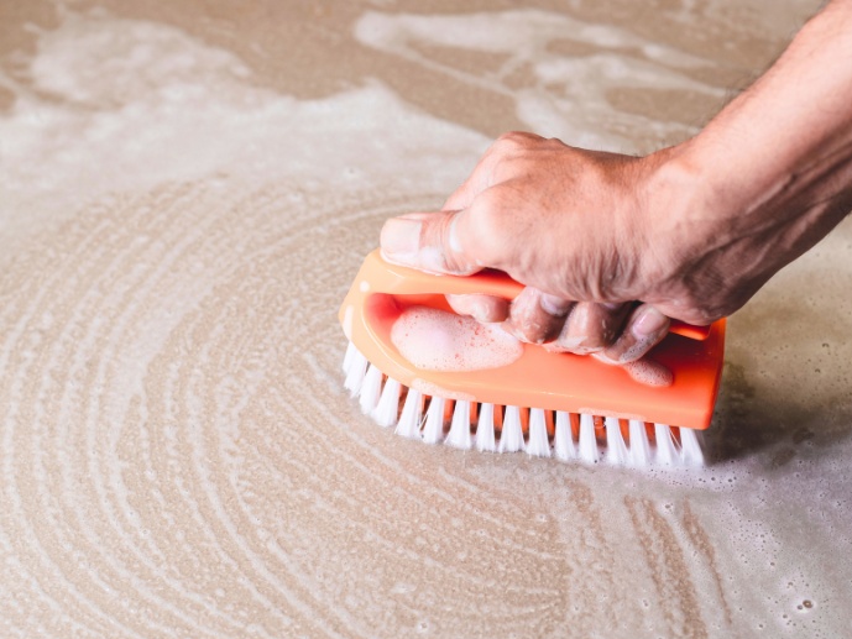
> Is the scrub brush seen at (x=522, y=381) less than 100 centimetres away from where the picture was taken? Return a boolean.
True
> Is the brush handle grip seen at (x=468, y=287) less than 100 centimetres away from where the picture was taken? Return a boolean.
True
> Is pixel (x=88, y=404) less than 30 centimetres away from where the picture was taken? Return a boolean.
False
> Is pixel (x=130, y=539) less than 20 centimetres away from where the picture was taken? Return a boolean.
False
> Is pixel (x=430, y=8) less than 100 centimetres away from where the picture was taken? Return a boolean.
True
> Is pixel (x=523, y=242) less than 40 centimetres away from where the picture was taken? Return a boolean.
False
